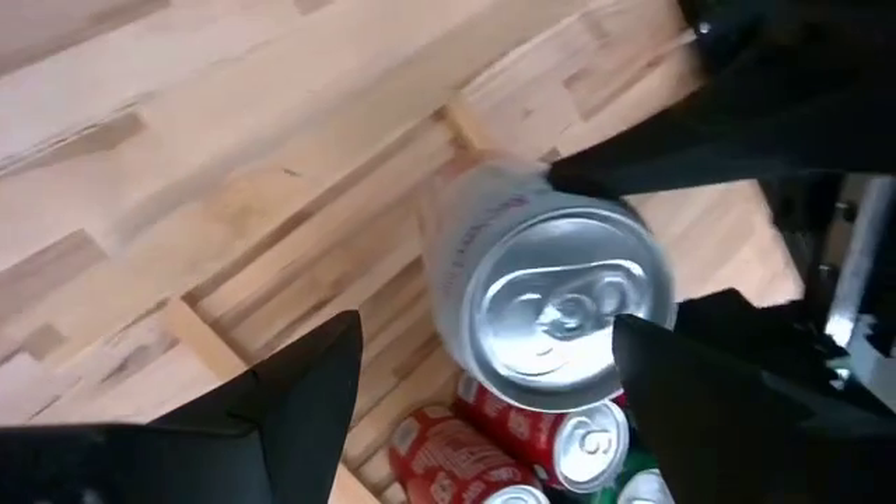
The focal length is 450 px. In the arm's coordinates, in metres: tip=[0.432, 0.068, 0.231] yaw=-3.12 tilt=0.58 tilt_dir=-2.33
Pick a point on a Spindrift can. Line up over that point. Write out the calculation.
Spindrift can: at (546, 263)
Going straight down, the gripper lands at: (494, 327)
Gap right in the image: about 0.010 m
Gap up in the image: about 0.016 m
Image right, in the arm's axes = (cos(yaw), sin(yaw)) = (cos(-3.12), sin(-3.12)) = (-1.000, -0.022)
Image up, in the arm's axes = (-sin(yaw), cos(yaw)) = (0.022, -1.000)
Move = gap right * image right + gap up * image up = 0.010 * (-1.000, -0.022) + 0.016 * (0.022, -1.000) = (-0.010, -0.016) m
New position = tip + move = (0.432, 0.068) + (-0.010, -0.016) = (0.422, 0.052) m
Length of the move = sqrt((-0.010)^2 + (-0.016)^2) = 0.019 m
Already lined up (within 0.02 m)? 0.019 < 0.02, so yes
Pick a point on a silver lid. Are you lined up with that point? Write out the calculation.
Silver lid: at (592, 434)
Going straight down, the gripper lands at: (494, 327)
Gap right in the image: about 0.122 m
Gap up in the image: about -0.079 m
Image right, in the arm's axes = (cos(yaw), sin(yaw)) = (cos(-3.12), sin(-3.12)) = (-1.000, -0.022)
Image up, in the arm's axes = (-sin(yaw), cos(yaw)) = (0.022, -1.000)
Move = gap right * image right + gap up * image up = 0.122 * (-1.000, -0.022) + (-0.079) * (0.022, -1.000) = (-0.124, 0.076) m
New position = tip + move = (0.432, 0.068) + (-0.124, 0.076) = (0.308, 0.144) m
Length of the move = sqrt((-0.124)^2 + 0.076^2) = 0.145 m
Lined up (within 0.02 m)? 0.145 >= 0.02, so no
